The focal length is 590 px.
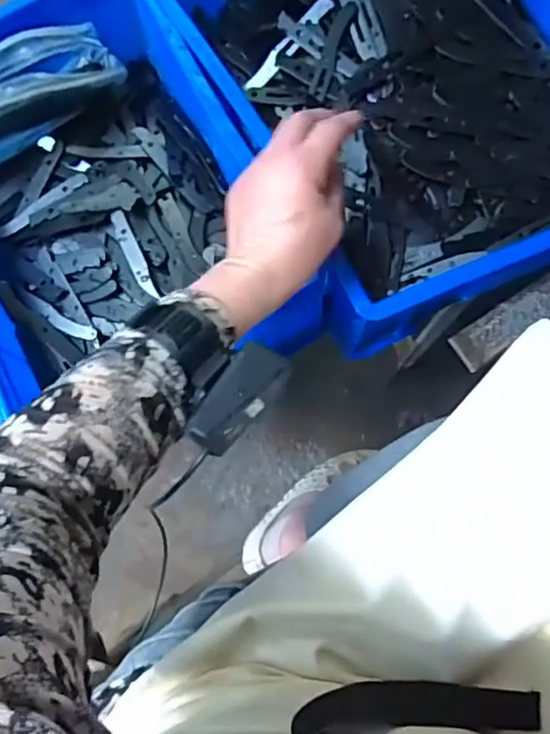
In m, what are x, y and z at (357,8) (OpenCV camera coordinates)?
(0.073, -0.328, 0.572)

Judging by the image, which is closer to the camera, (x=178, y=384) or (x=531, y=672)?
(x=178, y=384)

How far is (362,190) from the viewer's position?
22.19 inches

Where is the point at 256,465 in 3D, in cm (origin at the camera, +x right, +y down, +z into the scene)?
(-4.3, 21.1, 124.1)

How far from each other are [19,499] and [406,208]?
43.9cm

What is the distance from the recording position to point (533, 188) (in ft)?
1.81

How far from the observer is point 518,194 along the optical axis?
0.55m

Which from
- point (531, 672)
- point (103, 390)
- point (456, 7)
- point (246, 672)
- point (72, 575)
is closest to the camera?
point (72, 575)

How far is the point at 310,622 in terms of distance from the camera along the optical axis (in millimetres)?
361

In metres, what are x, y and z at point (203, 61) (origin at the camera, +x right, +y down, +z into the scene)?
(-0.066, -0.274, 0.549)

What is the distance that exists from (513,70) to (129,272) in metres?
0.39

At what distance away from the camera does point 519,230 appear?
1.798 ft

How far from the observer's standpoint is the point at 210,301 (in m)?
0.37

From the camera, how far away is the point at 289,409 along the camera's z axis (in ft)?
4.02

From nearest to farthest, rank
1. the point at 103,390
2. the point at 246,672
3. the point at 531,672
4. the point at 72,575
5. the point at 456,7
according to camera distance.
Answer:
1. the point at 72,575
2. the point at 103,390
3. the point at 246,672
4. the point at 531,672
5. the point at 456,7

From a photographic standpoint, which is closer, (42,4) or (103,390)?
(103,390)

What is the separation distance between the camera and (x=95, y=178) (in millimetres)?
618

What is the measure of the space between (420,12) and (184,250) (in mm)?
301

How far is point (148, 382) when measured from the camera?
0.33m

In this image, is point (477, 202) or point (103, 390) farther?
point (477, 202)

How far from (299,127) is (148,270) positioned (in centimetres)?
23.0

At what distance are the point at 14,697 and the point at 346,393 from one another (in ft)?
3.50

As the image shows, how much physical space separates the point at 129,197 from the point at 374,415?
0.74 m
